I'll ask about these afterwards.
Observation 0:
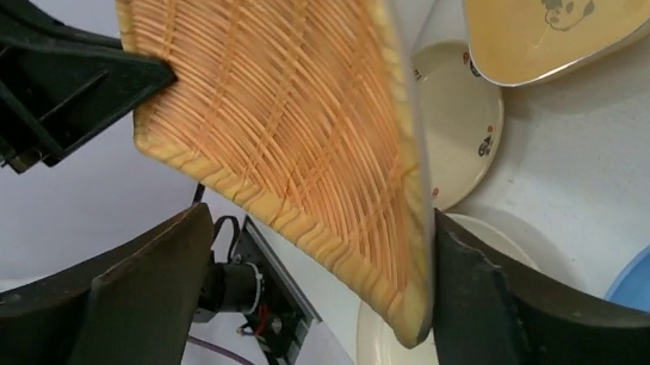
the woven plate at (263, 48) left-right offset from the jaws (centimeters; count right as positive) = -2.6
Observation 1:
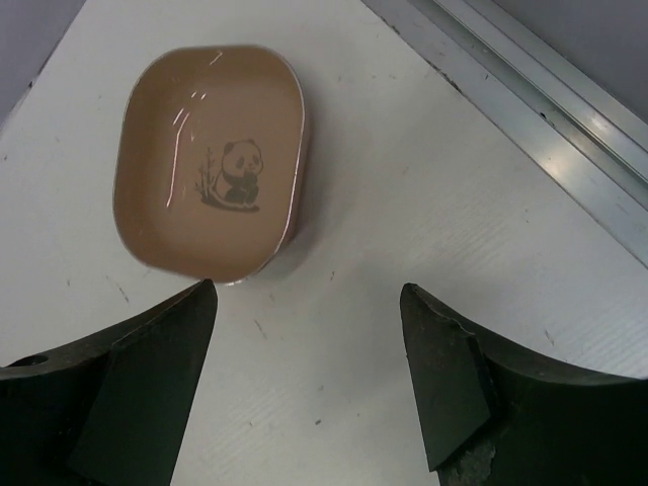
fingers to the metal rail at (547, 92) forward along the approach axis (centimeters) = 11.6
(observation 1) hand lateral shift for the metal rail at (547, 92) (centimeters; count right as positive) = 12.5
